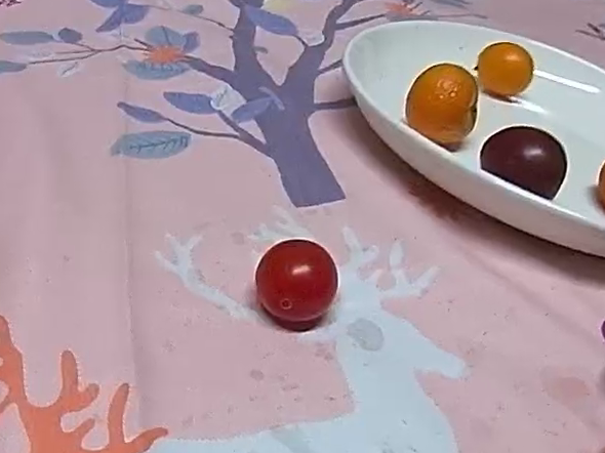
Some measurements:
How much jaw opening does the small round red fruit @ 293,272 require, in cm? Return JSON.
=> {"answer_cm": 2.9}
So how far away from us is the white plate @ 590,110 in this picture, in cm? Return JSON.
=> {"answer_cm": 41.2}
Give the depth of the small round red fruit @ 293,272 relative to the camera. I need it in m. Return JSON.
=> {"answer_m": 0.218}
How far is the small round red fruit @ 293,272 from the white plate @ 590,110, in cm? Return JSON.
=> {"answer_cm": 30.4}
